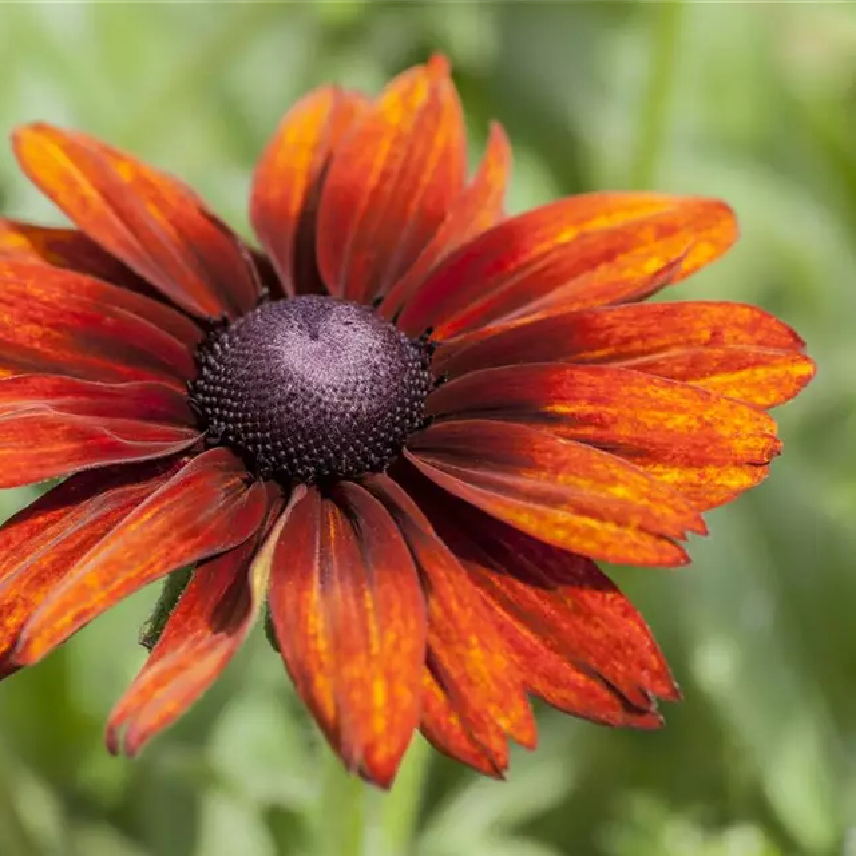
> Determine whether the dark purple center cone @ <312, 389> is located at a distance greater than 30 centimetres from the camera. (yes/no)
No.
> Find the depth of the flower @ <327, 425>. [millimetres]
170 millimetres.
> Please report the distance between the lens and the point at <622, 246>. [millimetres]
179 millimetres.
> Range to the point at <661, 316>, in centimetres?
16.9 centimetres.
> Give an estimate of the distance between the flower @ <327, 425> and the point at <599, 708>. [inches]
1.3 inches.
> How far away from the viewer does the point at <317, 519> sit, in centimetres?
16.4 centimetres.
